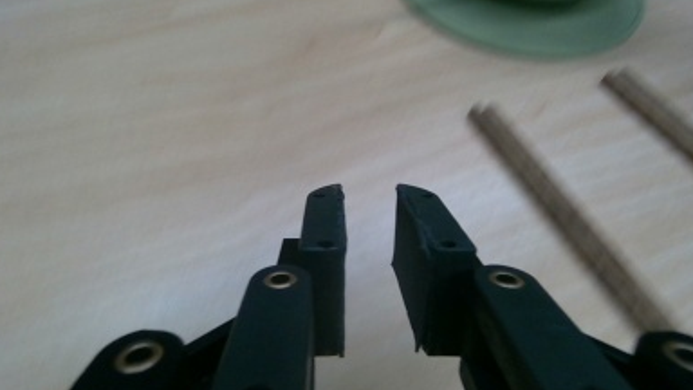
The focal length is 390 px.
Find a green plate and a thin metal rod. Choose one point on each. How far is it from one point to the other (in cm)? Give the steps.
Green plate: at (576, 29), depth ≈ 23.2 cm
Thin metal rod: at (605, 264), depth ≈ 15.2 cm
Offset across the image ≈ 13.3 cm
Depth offset = 23.2 - 15.2 = 8.0 cm
Distance = sqrt(offset across the image^2 + depth offset^2) = sqrt(13.3^2 + 8.0^2) = 15.5 cm
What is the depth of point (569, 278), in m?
0.154
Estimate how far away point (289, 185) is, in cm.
17.6
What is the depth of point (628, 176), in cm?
18.0
